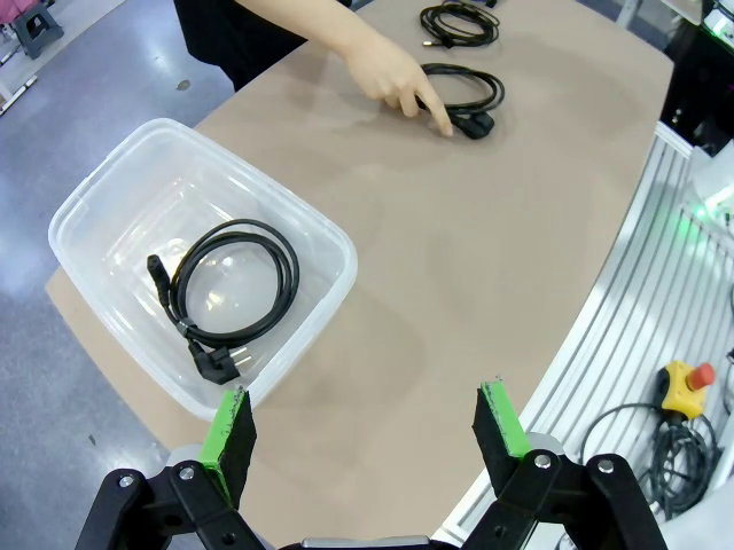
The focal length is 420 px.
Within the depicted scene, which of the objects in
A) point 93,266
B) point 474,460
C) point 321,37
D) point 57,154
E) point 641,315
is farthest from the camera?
point 57,154

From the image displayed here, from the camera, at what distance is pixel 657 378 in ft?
1.882

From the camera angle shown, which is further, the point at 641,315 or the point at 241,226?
the point at 641,315

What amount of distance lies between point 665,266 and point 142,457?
1.590 metres

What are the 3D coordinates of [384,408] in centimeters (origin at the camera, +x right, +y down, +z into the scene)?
(1.9, 13.5, 42.8)

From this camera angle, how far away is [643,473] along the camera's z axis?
503mm

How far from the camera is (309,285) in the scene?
1.511 ft

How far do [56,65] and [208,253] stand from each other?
9.618ft

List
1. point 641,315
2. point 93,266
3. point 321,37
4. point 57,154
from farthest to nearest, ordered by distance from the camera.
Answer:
point 57,154
point 641,315
point 321,37
point 93,266

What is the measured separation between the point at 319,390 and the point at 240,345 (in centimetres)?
9.7

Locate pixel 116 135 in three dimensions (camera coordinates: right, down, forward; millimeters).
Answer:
(-1263, -737, 1741)

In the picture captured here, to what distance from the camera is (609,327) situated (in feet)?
2.000

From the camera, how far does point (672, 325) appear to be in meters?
0.608

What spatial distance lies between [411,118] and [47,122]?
2431mm

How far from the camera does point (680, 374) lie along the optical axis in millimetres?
517

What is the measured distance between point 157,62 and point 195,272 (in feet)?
7.145

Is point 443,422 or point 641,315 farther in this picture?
point 641,315

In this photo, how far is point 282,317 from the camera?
435mm

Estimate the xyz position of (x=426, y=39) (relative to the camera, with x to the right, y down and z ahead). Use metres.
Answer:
(0.108, -0.439, 0.659)

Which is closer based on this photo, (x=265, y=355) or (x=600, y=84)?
(x=265, y=355)

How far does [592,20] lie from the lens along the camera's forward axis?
0.731 meters

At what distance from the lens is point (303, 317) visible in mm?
445
